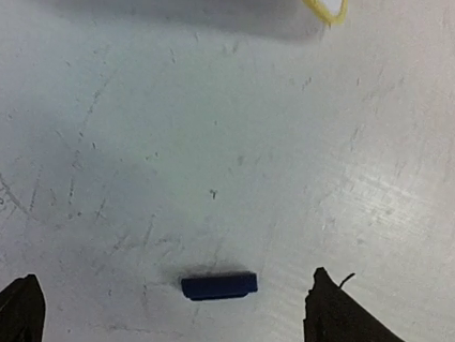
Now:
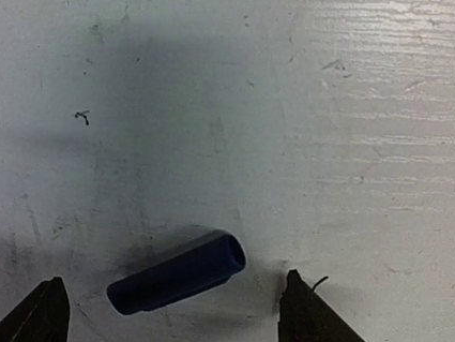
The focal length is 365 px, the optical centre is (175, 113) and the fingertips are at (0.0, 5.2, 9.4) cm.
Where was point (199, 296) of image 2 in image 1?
[223, 301]
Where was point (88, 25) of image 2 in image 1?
[237, 154]
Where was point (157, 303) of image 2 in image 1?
[201, 297]
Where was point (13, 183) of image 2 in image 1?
[148, 206]
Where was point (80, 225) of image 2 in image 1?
[179, 244]
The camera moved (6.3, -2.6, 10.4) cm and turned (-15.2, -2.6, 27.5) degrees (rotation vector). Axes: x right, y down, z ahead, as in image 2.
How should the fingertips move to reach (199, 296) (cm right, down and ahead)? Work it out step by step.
In image 1: (223, 301)
Lens distortion: noticeable, but triangulation still works here
Corrected for the turn = (223, 301) rotated by (15.2, 2.6, -27.5) degrees = (289, 153)
Disparity in y = 153 - 296 = -143 px
Pixels from centre = 153 - 113 = 40 px
Depth = (focal length * move down - pixels from centre * move ahead) / disparity = (365 * (-2.6) - 40 * 10.4) / (-143) = (-949 - 416) / (-143) = -1365 / (-143) = 9.5 cm
Right of the camera ≈ 0.7 cm
Down from the camera ≈ 5.2 cm
From the fingertips = (right, down, depth) - fingertips = (0.7, 5.2, 9.5) - (0.0, 5.2, 9.4) = (0.7, 0.0, 0.1) cm
Between the fingers? yes
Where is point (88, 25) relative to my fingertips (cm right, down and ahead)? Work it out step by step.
In image 1: (237, 154)
Lens distortion: small
Corrected for the turn = (237, 154) rotated by (15.2, 2.6, -27.5) degrees = (244, 22)
Disparity in x = 244 - 88 = 156 px
Pixels from centre = 244 - 175 = 69 px
Depth = (focal length * move right - pixels from centre * move ahead) / disparity = (365 * 6.3 - 69 * 10.4) / 156 = (2299.5 - 717.6) / 156 = 1581.9 / 156 = 10.1 cm
Right of the camera = (x - centre x) * depth / focal length = (88 - 175) * 10.1 / 365 = -2.4 cm
Down from the camera = (y - centre y) * depth / focal length = (25 - 113) * 10.1 / 365 = -2.4 cm
From the fingertips = (right, down, depth) - fingertips = (-2.4, -2.4, 10.1) - (0.0, 5.2, 9.4) = (-2.4, -7.6, 0.7) cm
Between the fingers? no
